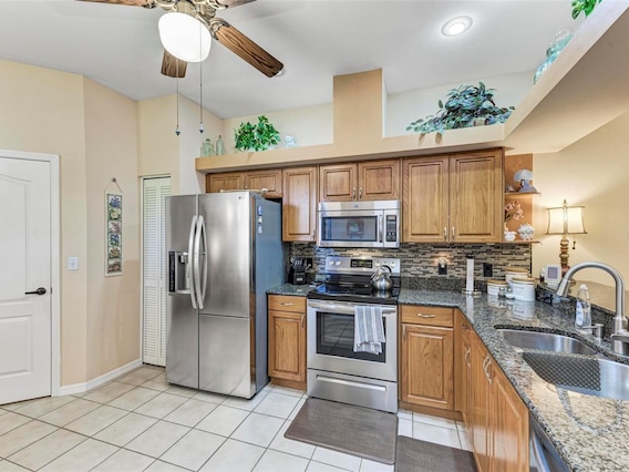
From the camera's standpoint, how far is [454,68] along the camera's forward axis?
252 cm

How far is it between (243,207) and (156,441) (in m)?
1.85

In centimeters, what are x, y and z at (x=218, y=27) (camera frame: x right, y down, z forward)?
(-54, -117, 158)

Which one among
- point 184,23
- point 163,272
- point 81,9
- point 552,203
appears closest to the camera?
point 184,23

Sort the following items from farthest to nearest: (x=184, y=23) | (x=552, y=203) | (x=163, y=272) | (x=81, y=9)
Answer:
(x=163, y=272)
(x=552, y=203)
(x=81, y=9)
(x=184, y=23)

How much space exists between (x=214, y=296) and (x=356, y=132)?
2.01 metres

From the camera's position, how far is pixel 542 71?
66.0 inches

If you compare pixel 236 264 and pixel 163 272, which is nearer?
pixel 236 264

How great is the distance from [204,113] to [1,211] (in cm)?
208

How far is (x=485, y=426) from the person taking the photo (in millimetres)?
1479

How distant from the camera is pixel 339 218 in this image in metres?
2.80

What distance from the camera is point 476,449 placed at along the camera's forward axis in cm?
168

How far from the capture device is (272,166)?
3.03m

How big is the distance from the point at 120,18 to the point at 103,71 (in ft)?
2.88

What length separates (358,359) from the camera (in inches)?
94.7

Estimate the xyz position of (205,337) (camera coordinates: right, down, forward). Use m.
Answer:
(-1.02, 0.94, 2.61)

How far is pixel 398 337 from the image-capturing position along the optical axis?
7.63 ft

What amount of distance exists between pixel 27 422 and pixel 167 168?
7.99ft

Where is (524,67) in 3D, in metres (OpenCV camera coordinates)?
(1.86, -1.50, 2.52)

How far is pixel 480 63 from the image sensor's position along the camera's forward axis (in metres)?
2.46

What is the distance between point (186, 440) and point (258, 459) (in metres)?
0.58

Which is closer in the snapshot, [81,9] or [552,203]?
[81,9]

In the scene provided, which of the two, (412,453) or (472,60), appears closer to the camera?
(412,453)
